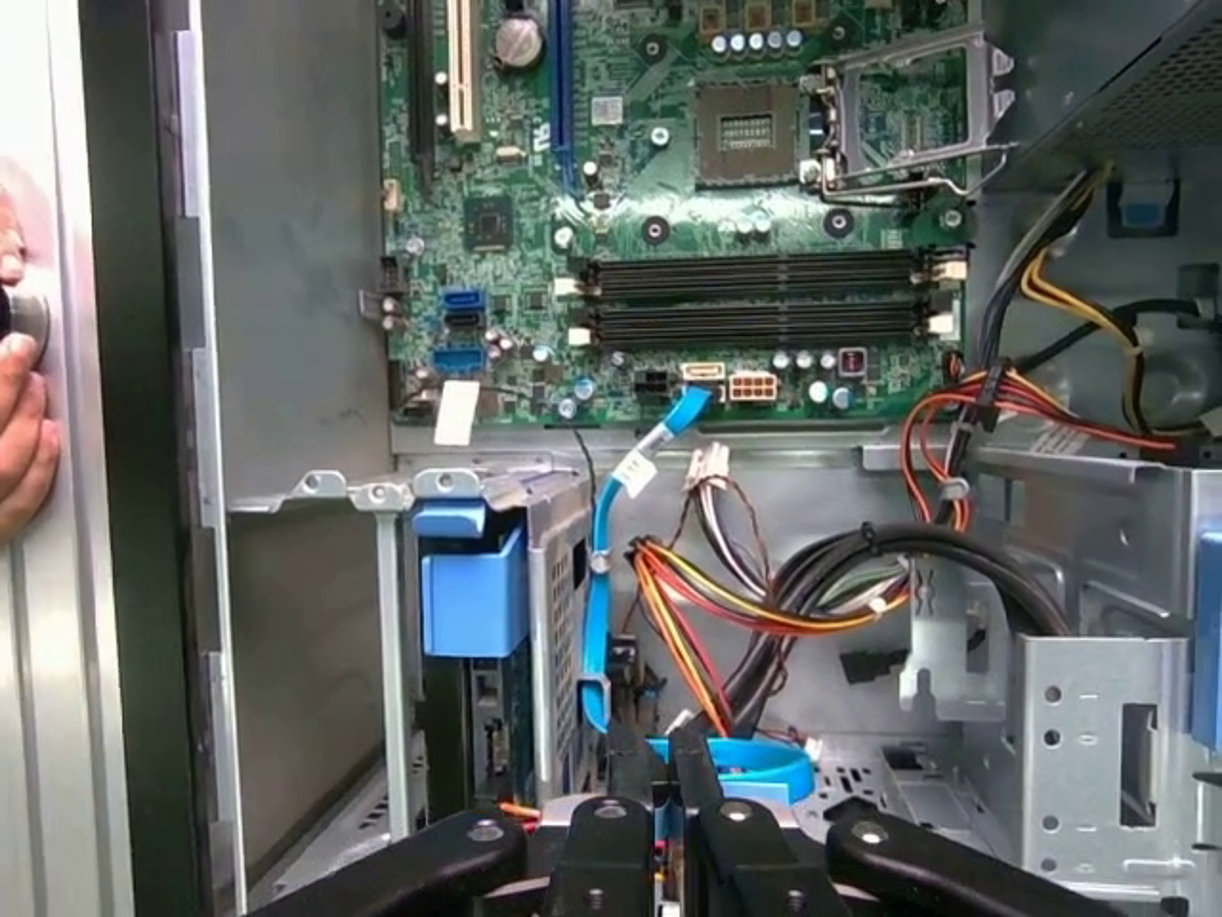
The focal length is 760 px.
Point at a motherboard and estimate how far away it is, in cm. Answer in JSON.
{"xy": [613, 230], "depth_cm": 32.2}
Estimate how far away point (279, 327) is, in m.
0.26
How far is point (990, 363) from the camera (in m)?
0.30
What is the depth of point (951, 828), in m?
0.28
